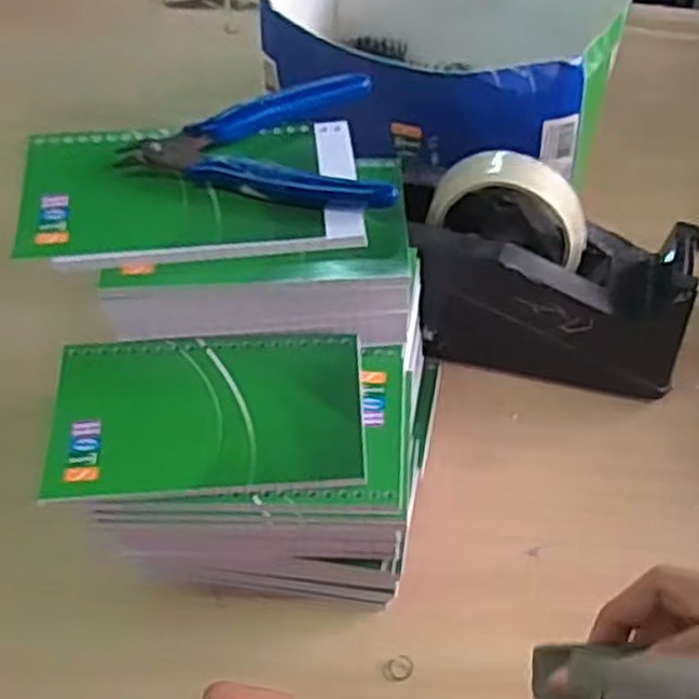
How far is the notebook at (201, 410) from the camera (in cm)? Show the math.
Endpoints: (50, 427), (361, 412)
Actual size ≈ 13.4 cm
Size in the image = √((361 − 50)² + (427 − 412)²) = 311 px
Focal length ≈ 830 px
Distance from the camera = focal length × actual size ÷ size in the image = 830 × 13.4 ÷ 311 = 35.8 cm
